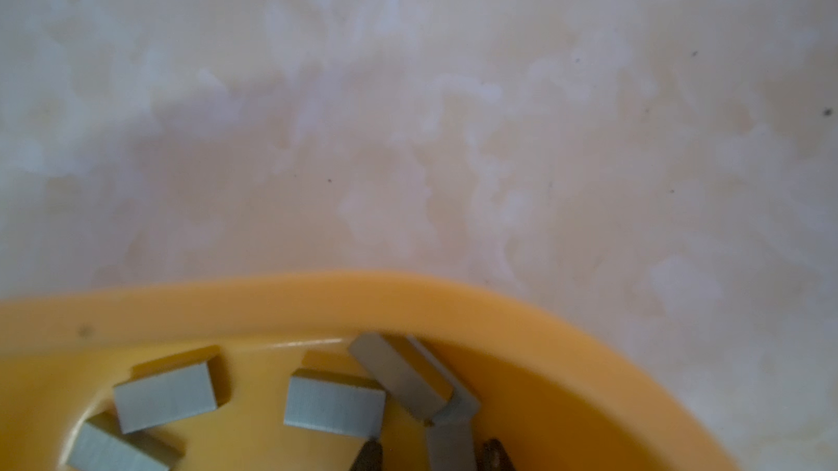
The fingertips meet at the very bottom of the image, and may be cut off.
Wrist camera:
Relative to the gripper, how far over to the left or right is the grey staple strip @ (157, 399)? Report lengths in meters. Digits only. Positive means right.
-0.07

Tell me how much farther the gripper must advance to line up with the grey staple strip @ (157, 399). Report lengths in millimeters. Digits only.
7

